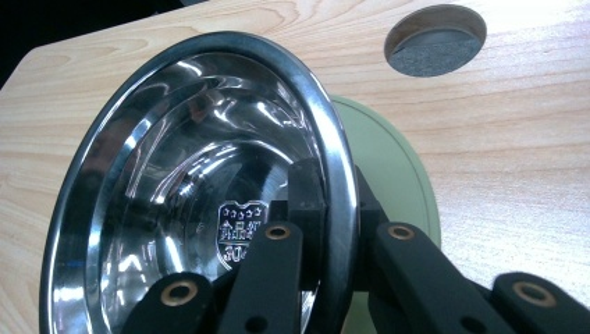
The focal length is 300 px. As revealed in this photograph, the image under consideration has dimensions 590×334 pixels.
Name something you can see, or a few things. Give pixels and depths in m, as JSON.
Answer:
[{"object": "flat pale-green plate", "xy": [395, 173], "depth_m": 0.136}, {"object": "shiny round steel bowl", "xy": [202, 188], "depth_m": 0.162}]

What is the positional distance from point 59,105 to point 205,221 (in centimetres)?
28.5

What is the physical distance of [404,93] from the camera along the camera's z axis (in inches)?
6.08

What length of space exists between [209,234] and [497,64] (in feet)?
0.520

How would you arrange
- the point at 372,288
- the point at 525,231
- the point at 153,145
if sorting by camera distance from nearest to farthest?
the point at 372,288
the point at 525,231
the point at 153,145

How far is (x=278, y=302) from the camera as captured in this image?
51mm

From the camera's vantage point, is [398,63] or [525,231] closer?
[525,231]

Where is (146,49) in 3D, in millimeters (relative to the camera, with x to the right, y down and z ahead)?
(-143, -114, 291)

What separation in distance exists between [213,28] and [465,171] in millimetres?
226

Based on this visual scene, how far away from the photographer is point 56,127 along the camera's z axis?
30.3 centimetres

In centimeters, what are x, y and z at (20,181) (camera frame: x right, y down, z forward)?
(-26.2, 1.4, 28.7)

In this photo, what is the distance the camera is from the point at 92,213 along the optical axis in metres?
0.142

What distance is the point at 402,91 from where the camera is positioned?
155 millimetres

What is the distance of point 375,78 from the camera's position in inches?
6.53

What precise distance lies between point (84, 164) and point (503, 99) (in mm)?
193

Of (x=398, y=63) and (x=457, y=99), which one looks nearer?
(x=457, y=99)

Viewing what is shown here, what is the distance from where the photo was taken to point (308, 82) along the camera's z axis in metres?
0.087

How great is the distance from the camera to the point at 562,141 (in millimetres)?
117
